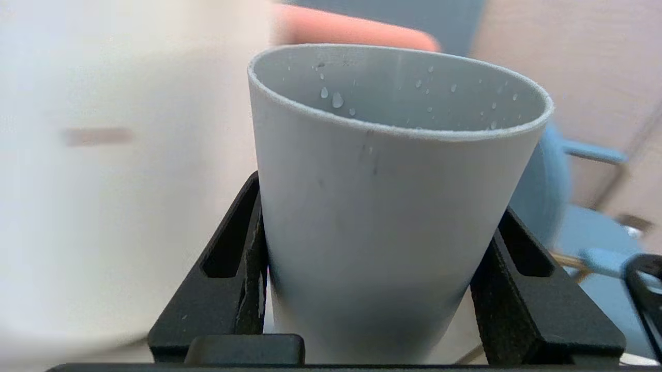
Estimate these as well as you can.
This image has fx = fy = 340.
The picture puts the spot at x=58, y=185 at a depth of 150 mm.
Seen from the camera, the spot at x=38, y=300 lies at a depth of 185 mm.
The nearer to the camera, of the spot at x=587, y=22 and the spot at x=160, y=120, is the spot at x=160, y=120.
The direct distance between the spot at x=401, y=81 and the spot at x=160, y=120 works out to 112 mm.
From where the picture was taken, the spot at x=401, y=81 is about 117 mm away.
The picture puts the spot at x=246, y=31 at a depth of 183 mm.
Measured point to point, the spot at x=58, y=185 and the spot at x=90, y=294 are 70 mm apart.
